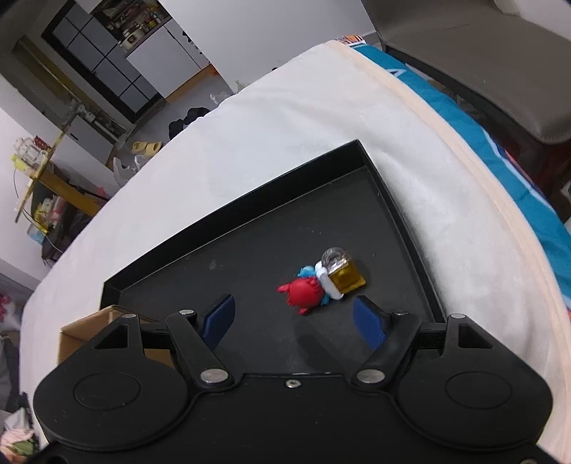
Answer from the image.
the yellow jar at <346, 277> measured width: 19 mm
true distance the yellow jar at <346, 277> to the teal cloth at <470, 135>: 175 mm
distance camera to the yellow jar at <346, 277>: 177 mm
